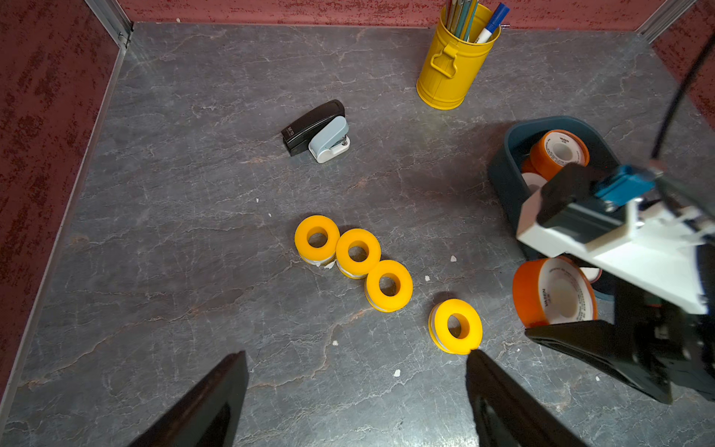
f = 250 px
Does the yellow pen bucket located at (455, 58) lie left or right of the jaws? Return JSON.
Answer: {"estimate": "right"}
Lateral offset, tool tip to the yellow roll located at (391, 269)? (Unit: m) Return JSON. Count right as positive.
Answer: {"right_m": 0.046}
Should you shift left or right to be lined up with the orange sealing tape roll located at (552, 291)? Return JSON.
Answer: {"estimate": "right"}
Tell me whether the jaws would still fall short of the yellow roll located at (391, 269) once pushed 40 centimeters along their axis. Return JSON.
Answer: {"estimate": false}
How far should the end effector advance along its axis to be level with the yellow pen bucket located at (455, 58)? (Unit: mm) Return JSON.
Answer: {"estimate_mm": 366}
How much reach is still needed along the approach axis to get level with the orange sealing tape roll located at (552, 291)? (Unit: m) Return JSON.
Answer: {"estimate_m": 0.106}
